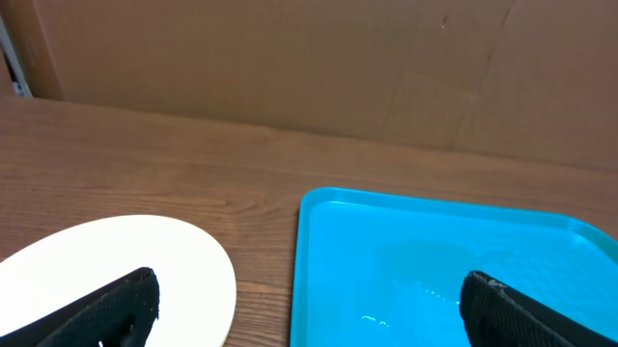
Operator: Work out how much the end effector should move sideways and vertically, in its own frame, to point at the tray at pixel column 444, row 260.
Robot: 15.1 centimetres right / 16.8 centimetres down.
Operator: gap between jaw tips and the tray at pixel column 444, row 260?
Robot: 30.2 centimetres.
